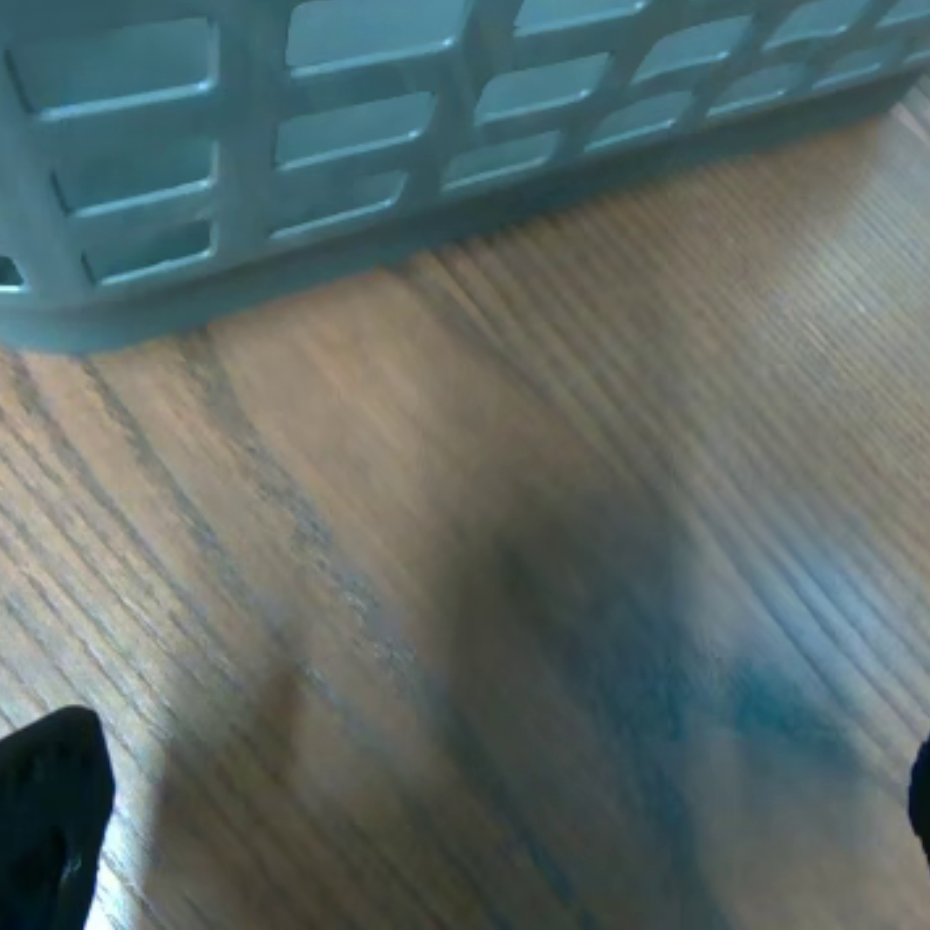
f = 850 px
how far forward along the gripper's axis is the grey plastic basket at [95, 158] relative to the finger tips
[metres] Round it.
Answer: 0.05
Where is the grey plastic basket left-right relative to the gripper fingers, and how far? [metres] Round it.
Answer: left: 0.06
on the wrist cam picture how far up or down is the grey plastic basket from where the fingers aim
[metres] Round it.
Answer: up: 0.06
